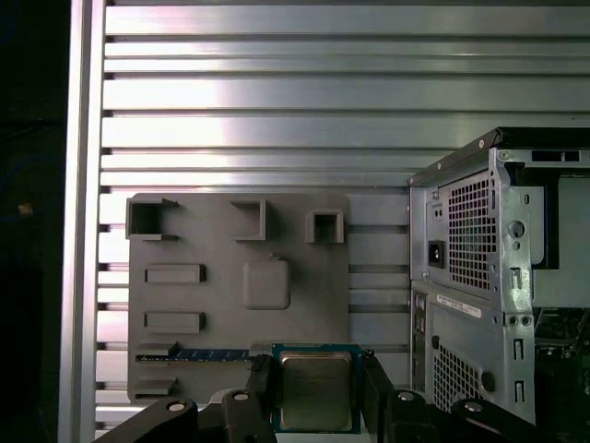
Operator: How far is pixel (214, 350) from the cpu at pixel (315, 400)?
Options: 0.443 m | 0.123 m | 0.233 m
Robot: 0.233 m
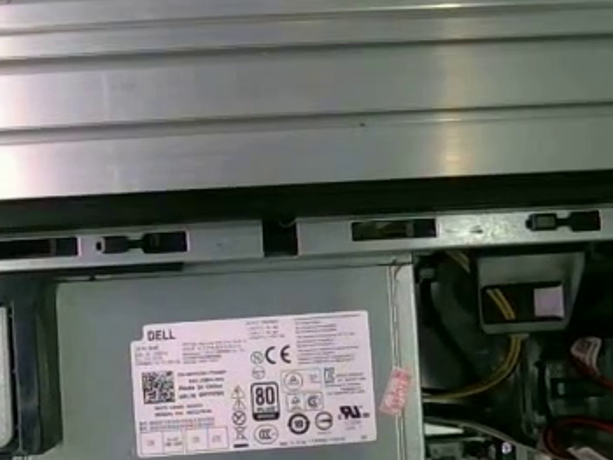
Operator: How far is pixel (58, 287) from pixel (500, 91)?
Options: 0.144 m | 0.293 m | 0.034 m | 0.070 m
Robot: 0.293 m
